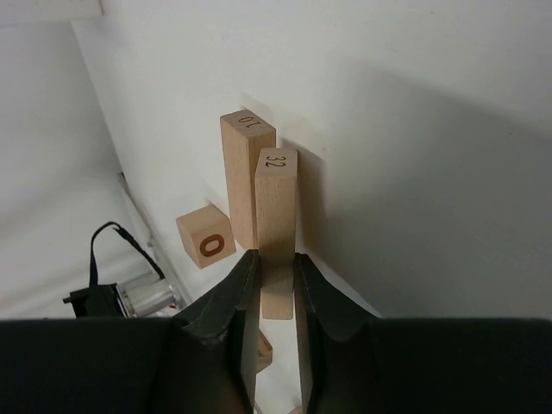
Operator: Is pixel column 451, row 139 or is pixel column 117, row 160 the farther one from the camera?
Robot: Given pixel column 451, row 139 and pixel column 117, row 160, the farther one from the lens is pixel column 117, row 160.
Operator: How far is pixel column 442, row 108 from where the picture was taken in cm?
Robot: Pixel column 442, row 108 is at a depth of 7.8 centimetres.
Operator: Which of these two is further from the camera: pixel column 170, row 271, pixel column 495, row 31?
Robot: Between pixel column 170, row 271 and pixel column 495, row 31, the greater distance from the camera belongs to pixel column 170, row 271.
